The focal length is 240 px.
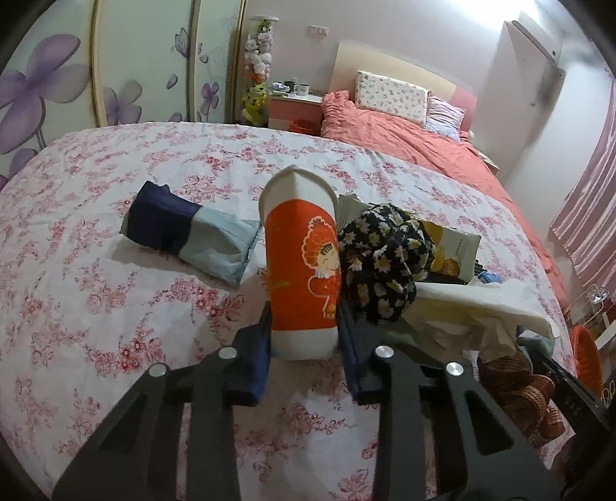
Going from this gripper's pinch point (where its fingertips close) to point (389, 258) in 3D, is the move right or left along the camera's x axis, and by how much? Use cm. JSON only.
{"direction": "right", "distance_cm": 4.3}

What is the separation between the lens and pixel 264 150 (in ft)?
0.988

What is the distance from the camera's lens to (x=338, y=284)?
0.357 feet

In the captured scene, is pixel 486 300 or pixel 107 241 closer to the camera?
pixel 486 300

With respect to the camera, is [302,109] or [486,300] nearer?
[486,300]

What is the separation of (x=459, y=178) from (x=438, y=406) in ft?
4.763

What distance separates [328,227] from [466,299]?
89 millimetres

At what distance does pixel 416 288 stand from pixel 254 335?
9.3 cm

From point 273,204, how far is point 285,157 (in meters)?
0.206

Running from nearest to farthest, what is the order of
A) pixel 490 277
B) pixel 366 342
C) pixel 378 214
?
pixel 366 342 → pixel 378 214 → pixel 490 277

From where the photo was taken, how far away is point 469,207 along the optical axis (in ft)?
1.050

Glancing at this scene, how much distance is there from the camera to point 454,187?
35.5cm

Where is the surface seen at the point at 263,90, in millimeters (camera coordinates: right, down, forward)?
(-378, -1389, 1670)

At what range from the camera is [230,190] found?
23.0 centimetres

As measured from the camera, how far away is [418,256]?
123 millimetres

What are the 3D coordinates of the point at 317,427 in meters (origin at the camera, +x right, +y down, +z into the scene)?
(0.006, 0.099, 0.107)

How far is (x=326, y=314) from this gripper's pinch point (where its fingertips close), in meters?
0.033

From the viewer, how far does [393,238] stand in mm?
123

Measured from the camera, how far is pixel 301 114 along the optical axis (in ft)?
5.583

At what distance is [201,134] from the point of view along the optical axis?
0.318 metres

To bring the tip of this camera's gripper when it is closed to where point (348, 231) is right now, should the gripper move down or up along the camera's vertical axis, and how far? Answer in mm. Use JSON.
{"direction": "up", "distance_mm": 47}

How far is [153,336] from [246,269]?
0.084m

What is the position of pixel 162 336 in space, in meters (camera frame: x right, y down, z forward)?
(-0.092, 0.054, 0.124)

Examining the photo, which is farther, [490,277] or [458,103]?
[458,103]

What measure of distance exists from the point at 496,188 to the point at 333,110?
49.96 inches

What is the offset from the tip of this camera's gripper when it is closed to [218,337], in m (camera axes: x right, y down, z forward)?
(-0.055, 0.018, 0.003)

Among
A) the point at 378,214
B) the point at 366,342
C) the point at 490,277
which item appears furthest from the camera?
the point at 490,277
